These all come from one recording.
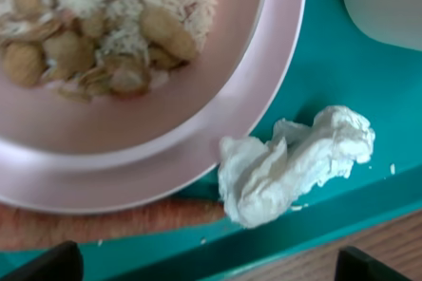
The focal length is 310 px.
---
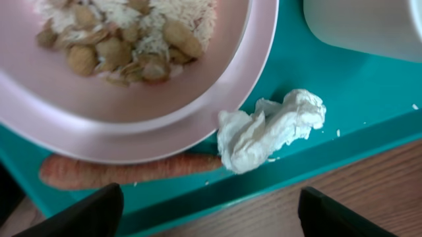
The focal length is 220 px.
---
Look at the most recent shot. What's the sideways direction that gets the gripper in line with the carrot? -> left
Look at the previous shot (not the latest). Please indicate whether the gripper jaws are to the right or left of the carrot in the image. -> right
